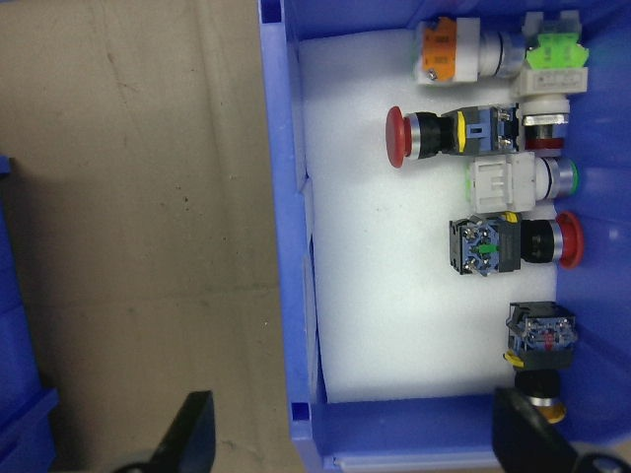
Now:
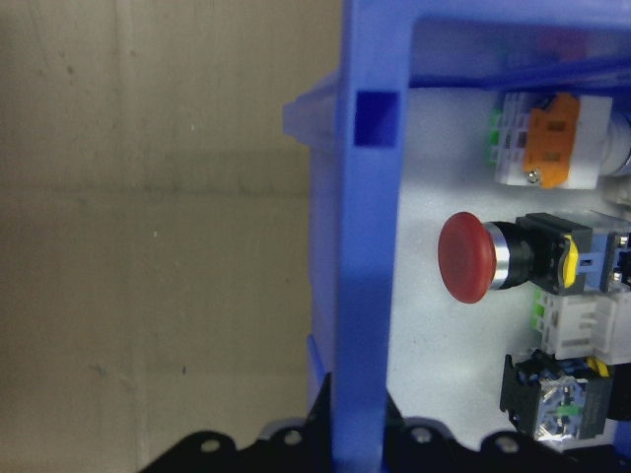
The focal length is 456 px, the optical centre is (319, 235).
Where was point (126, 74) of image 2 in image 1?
[235, 236]
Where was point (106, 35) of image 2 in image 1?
[217, 209]
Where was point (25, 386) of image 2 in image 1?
out of view
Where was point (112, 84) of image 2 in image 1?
[225, 246]
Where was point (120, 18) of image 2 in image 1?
[226, 193]
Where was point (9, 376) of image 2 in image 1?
out of view
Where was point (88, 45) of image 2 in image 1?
[203, 219]
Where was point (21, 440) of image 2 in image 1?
out of view
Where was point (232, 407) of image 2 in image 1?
out of view
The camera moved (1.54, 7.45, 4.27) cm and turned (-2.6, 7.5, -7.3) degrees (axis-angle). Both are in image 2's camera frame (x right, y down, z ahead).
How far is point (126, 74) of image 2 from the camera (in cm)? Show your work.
Match in image 1: (235, 236)
Lens distortion: small
Corrected for the turn = (235, 236) rotated by (2.6, -7.5, 7.3) degrees = (173, 200)
Parallax in y = 200 - 74 = 126 px
Pixels from centre = 200 - 235 = -35 px
Depth = (focal length * move down - pixels from centre * move ahead) / parallax = (456 * 7.45 - (-35) * 4.27) / 126 = (3397.2 - (-149.45)) / 126 = 3546.65 / 126 = 28.1 cm
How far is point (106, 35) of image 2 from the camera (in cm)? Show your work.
Match in image 1: (217, 209)
Lens distortion: small
Corrected for the turn = (217, 209) rotated by (2.6, -7.5, 7.3) degrees = (157, 170)
Parallax in y = 170 - 35 = 135 px
Pixels from centre = 170 - 235 = -65 px
Depth = (focal length * move down - pixels from centre * move ahead) / parallax = (456 * 7.45 - (-65) * 4.27) / 135 = (3397.2 - (-277.55)) / 135 = 3674.75 / 135 = 27.2 cm
